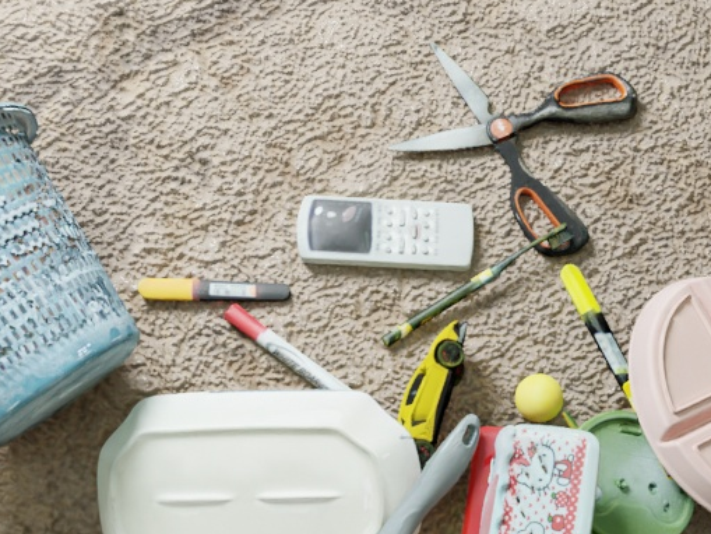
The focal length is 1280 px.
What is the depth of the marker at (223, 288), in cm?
107.2
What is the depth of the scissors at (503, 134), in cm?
112.3
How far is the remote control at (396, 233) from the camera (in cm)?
109.3
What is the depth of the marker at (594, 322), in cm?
109.8
